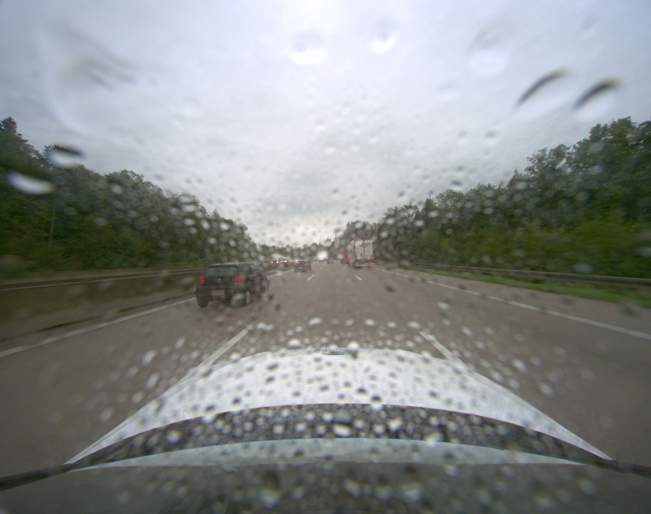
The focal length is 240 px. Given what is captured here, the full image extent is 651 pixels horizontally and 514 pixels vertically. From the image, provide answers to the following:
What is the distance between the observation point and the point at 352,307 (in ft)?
24.8

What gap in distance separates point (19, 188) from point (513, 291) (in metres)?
79.0

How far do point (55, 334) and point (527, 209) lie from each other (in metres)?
75.9

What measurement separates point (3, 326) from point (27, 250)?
55.3 m

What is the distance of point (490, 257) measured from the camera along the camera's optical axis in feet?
62.0

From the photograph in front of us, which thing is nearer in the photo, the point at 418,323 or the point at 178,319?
the point at 418,323

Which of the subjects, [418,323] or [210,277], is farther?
[210,277]

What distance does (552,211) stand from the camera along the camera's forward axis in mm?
45303

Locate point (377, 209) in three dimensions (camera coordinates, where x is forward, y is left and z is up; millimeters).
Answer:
(31126, -5996, 5757)

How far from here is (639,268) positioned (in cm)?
1028

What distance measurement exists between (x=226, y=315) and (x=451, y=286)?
33.6 feet

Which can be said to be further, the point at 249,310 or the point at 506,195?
the point at 506,195

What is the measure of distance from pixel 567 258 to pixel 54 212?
88.5m

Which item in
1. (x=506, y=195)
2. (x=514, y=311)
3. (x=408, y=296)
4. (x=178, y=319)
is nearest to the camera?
(x=178, y=319)

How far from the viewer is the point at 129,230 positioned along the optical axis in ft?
184

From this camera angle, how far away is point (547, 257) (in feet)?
47.4

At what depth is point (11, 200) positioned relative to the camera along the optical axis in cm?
4708

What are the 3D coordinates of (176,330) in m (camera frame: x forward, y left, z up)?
(5.79, 3.64, -1.76)

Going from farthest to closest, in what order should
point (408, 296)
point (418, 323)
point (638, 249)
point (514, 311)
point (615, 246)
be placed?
point (615, 246)
point (638, 249)
point (408, 296)
point (514, 311)
point (418, 323)

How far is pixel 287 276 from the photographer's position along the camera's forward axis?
69.4ft

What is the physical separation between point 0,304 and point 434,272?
74.8 ft

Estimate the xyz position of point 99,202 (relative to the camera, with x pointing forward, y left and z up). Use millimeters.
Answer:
(64217, 60890, 13909)

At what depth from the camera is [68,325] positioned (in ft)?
19.6
